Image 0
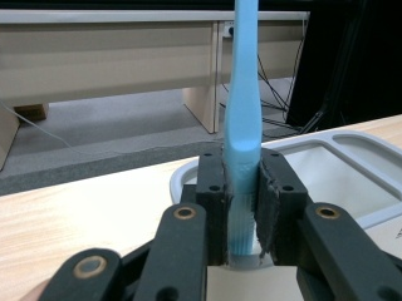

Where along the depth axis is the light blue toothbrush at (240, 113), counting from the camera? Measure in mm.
Approximately 87 mm
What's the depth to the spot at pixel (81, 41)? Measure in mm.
Approximately 1226 mm
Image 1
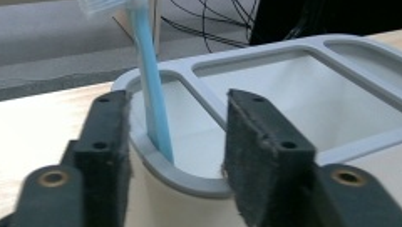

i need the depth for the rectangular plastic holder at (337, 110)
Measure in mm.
Approximately 190 mm
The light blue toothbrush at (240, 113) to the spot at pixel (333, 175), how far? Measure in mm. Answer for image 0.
Approximately 120 mm
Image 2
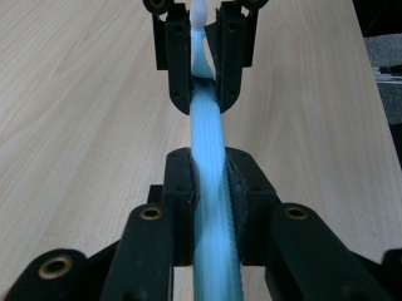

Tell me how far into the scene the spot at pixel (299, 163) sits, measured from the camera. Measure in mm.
Approximately 165 mm
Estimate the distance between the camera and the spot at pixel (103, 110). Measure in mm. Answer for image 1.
Approximately 89 mm
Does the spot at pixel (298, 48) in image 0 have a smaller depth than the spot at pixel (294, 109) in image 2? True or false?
False
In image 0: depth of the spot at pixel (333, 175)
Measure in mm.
Approximately 176 mm
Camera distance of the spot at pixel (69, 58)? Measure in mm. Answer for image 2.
Approximately 241 mm
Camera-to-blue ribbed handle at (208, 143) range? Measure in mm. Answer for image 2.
Approximately 92 mm
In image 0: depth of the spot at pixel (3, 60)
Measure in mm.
Approximately 1165 mm
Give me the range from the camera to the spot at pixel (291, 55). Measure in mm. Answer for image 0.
Approximately 1631 mm
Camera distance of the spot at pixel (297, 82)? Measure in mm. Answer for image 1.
Approximately 199 mm
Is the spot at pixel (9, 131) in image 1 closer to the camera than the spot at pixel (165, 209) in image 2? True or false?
False
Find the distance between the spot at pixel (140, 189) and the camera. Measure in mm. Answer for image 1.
Approximately 105 mm
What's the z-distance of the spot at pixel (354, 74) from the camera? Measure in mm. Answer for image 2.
Approximately 212 mm
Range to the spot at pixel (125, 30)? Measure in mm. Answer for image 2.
Approximately 264 mm
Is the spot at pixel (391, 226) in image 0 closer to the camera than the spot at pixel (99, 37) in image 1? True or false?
True
